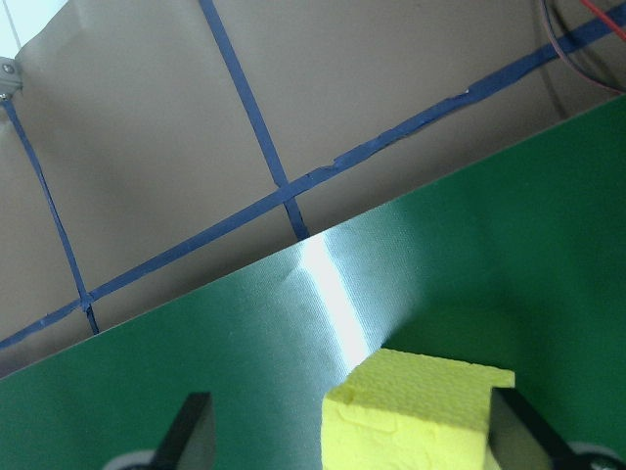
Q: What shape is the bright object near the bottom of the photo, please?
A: Roughly a cube
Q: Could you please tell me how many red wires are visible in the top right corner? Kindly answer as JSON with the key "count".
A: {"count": 1}
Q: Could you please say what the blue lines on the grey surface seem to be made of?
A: They seem to be made of strips of adhesive tape.
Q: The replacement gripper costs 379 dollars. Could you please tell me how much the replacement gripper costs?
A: 379 dollars
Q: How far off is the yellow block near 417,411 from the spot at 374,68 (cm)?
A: ~20.0 cm
